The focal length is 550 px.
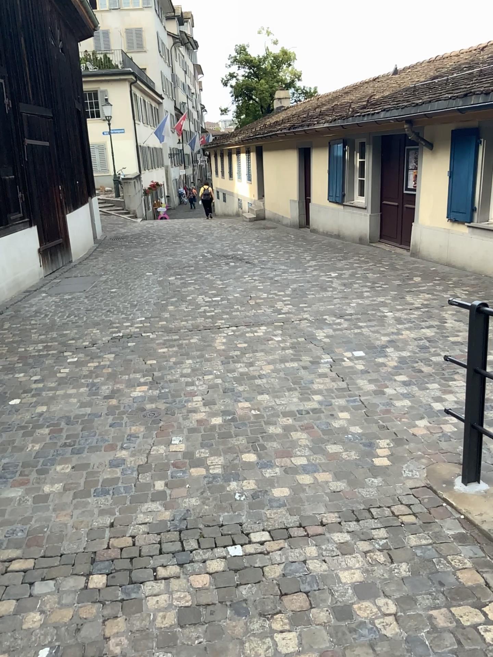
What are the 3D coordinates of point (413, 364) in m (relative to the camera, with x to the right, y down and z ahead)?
(1.40, 0.36, 4.57)

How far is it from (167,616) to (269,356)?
9.82 feet

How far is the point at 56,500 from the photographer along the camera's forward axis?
9.44ft

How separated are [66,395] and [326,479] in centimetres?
222

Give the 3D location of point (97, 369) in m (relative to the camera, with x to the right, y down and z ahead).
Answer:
(-1.29, 0.42, 4.76)

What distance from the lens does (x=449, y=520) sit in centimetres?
261

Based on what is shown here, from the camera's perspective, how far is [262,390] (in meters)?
4.23

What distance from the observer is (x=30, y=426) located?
12.3 feet

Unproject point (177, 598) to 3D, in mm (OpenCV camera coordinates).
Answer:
(-271, 1098, 2170)

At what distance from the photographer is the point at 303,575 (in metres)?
2.27

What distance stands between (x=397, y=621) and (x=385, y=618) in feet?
0.15

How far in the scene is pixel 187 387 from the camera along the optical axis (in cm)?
432

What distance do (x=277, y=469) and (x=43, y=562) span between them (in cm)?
131

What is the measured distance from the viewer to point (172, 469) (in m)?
3.15

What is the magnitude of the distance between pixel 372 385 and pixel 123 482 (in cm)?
208

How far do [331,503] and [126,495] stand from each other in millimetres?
1080

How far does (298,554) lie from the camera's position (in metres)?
2.40

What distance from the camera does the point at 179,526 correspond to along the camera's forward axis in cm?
263
